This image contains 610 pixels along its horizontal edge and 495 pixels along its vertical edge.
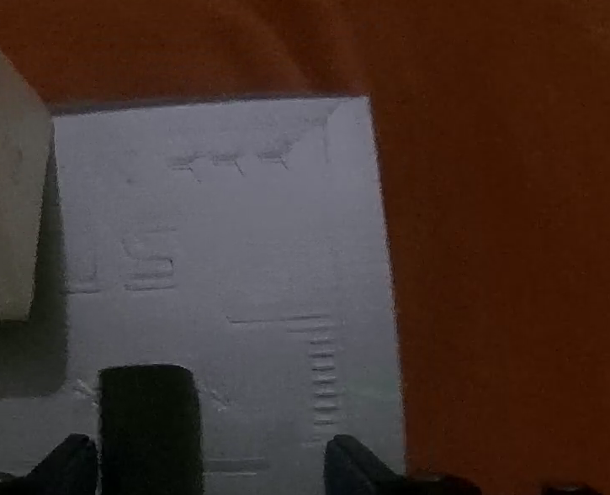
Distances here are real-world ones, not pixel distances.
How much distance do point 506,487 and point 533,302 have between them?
68 millimetres

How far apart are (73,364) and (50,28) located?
16.9 centimetres

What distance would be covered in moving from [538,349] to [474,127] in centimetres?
9.2

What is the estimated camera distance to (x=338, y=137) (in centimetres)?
20.8

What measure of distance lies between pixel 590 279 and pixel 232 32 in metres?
0.178

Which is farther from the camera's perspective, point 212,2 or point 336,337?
point 212,2

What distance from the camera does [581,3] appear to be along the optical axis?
281mm

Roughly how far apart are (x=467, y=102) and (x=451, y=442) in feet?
0.449

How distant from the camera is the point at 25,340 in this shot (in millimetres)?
175

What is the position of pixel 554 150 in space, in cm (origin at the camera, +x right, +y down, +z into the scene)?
(10.5, -4.2, 24.6)

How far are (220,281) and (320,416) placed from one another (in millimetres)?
50

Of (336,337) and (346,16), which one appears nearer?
(336,337)

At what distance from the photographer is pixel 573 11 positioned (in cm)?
27.8

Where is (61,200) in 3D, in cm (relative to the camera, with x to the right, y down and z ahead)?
(-7.9, -1.7, 19.2)

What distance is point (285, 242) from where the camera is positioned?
191mm

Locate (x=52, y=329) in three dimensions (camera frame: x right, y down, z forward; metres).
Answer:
(-0.076, 0.024, 0.176)

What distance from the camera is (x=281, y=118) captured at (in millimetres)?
209

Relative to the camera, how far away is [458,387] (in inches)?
8.15

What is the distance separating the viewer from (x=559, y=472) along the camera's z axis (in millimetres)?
197

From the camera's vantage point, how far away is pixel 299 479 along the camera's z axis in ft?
0.540
